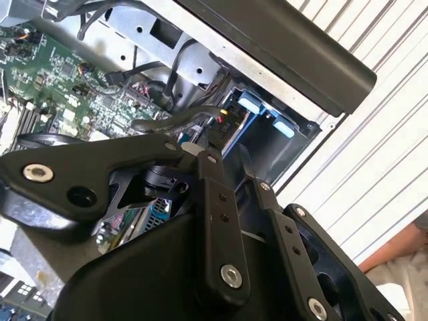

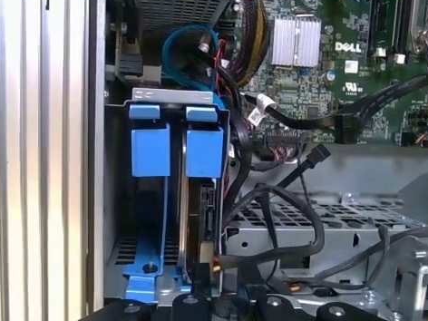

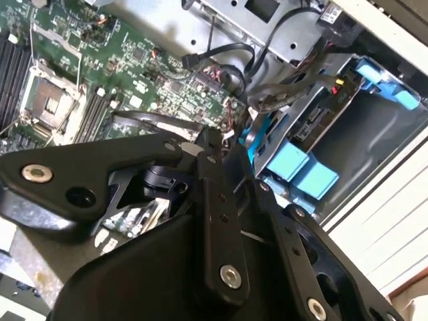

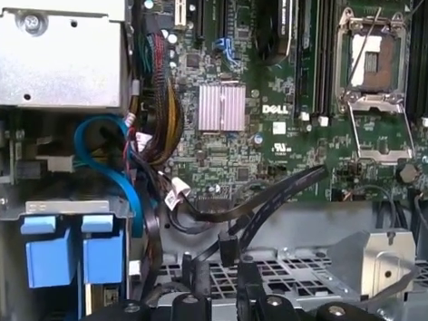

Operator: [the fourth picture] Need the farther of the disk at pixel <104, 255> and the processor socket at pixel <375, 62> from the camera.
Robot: the processor socket
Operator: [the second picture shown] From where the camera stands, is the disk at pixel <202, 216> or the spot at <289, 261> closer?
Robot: the disk at pixel <202, 216>
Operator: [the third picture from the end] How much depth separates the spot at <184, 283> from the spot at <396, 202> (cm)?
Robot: 17.4 centimetres
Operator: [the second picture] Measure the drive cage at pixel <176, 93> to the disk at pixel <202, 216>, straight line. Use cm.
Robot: 7.2 centimetres
